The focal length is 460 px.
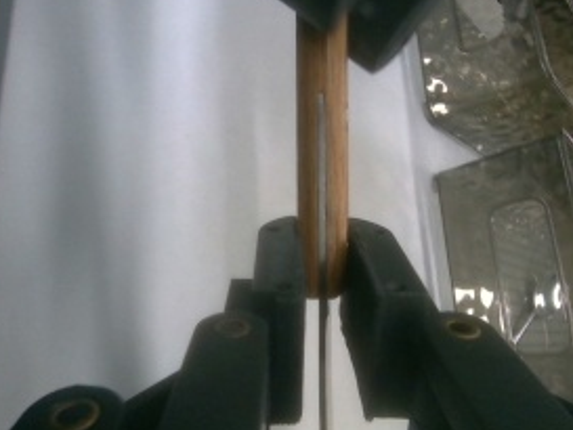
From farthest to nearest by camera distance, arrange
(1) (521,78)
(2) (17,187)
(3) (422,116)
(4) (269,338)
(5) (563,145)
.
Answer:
(3) (422,116) → (1) (521,78) → (5) (563,145) → (2) (17,187) → (4) (269,338)

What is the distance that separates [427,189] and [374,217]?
0.069 m

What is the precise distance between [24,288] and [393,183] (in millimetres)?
196

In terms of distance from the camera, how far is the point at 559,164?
0.244m

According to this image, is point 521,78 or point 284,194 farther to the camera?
point 521,78

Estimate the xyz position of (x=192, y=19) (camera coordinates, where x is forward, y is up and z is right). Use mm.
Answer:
(171, 73, -35)

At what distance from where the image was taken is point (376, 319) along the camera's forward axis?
2.93 inches

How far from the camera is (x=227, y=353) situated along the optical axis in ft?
0.207

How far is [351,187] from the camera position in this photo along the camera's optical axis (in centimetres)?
22.6

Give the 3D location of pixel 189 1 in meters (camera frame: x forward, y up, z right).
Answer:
(0.173, 0.081, -0.036)

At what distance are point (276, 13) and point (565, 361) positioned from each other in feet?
0.717

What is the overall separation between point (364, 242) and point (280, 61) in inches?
5.38

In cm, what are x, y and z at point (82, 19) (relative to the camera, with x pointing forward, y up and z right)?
(13.8, 5.9, -6.2)

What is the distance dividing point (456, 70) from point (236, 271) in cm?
22.3

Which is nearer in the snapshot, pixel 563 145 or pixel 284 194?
pixel 284 194

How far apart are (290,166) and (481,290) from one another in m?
0.142

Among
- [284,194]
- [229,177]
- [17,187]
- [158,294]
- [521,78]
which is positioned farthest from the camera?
[521,78]

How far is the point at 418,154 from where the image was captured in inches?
11.40

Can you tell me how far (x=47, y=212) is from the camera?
11.8 cm

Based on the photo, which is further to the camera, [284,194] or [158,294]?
[284,194]

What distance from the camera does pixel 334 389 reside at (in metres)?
0.186

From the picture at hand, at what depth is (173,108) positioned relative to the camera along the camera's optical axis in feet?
0.512

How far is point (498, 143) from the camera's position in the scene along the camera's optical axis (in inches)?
13.50
